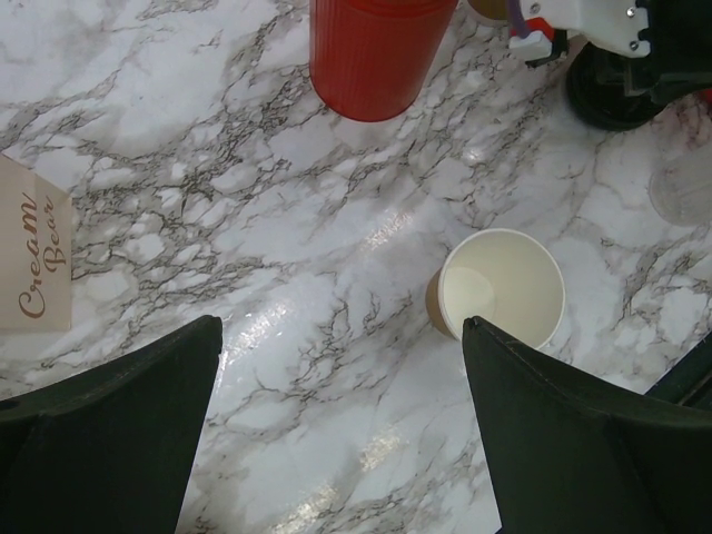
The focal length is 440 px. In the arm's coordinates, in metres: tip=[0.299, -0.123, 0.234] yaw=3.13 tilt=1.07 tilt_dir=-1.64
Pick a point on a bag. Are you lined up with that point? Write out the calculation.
Bag: pixel (36, 210)
Where the gripper would land if lowered straight down: (325, 345)
Gap right in the image ≈ -0.205 m
Gap up in the image ≈ 0.092 m
Image right, in the arm's axes = (cos(yaw), sin(yaw)) = (cos(3.13), sin(3.13)) = (-1.000, 0.012)
Image up, in the arm's axes = (-sin(yaw), cos(yaw)) = (-0.012, -1.000)
Move = gap right × image right + gap up × image up = -0.205 × (-1.000, 0.012) + 0.092 × (-0.012, -1.000) = (0.204, -0.094) m
Target = tip + move = (0.299, -0.123) + (0.204, -0.094) = (0.503, -0.217) m
Length of the move = √(0.204² + (-0.094)²) = 0.225 m
Lined up (within 0.02 m)? 0.225 ≥ 0.02, so no
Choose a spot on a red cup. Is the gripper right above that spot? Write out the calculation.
Red cup: pixel (374, 47)
Where the gripper would land if lowered straight down: (325, 345)
Gap right in the image ≈ 0.028 m
Gap up in the image ≈ 0.195 m
Image right, in the arm's axes = (cos(yaw), sin(yaw)) = (cos(3.13), sin(3.13)) = (-1.000, 0.012)
Image up, in the arm's axes = (-sin(yaw), cos(yaw)) = (-0.012, -1.000)
Move = gap right × image right + gap up × image up = 0.028 × (-1.000, 0.012) + 0.195 × (-0.012, -1.000) = (-0.030, -0.195) m
Target = tip + move = (0.299, -0.123) + (-0.030, -0.195) = (0.269, -0.318) m
Length of the move = √((-0.030)² + (-0.195)²) = 0.197 m
Lined up (within 0.02 m)? 0.197 ≥ 0.02, so no
